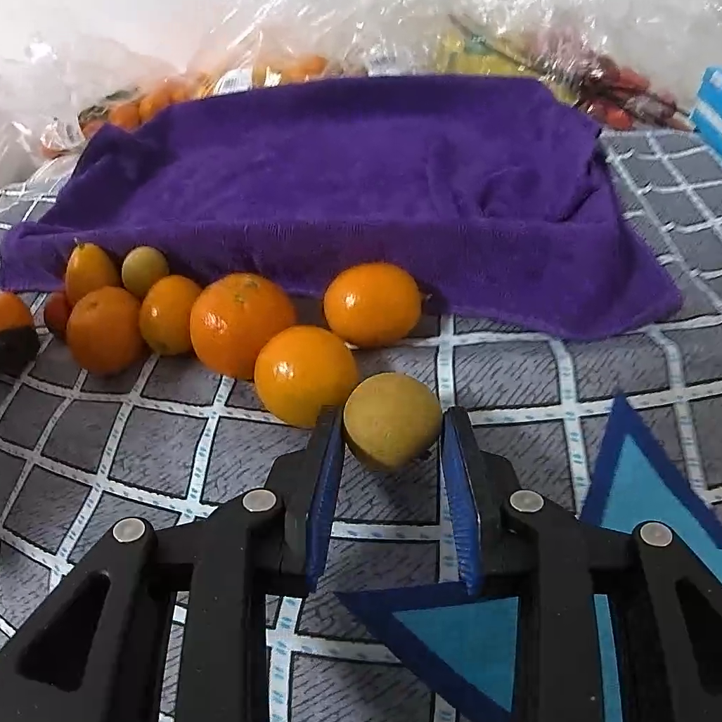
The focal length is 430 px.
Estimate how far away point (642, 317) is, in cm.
15.3
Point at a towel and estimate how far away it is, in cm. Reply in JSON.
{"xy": [342, 197], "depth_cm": 23.9}
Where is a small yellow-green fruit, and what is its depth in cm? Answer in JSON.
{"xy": [391, 420], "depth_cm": 10.8}
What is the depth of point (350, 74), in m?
0.347
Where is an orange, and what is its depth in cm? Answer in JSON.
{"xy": [306, 374], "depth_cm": 13.2}
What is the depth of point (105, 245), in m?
0.185
